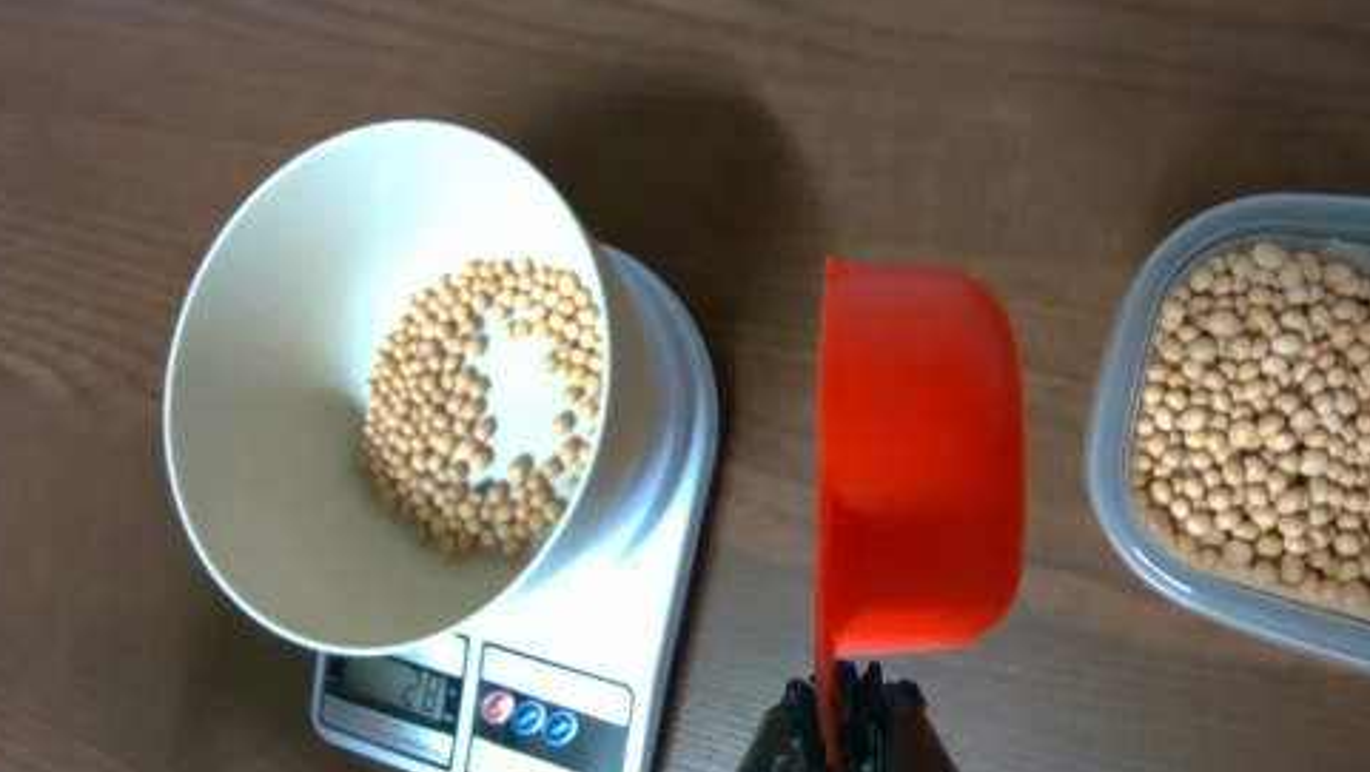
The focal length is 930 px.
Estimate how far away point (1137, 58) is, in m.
0.335
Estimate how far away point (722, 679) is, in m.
0.353
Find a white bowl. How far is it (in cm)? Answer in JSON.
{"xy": [405, 200], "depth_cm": 32.3}
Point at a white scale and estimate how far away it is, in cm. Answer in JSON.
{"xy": [514, 710], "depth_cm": 35.5}
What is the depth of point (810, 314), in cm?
35.8
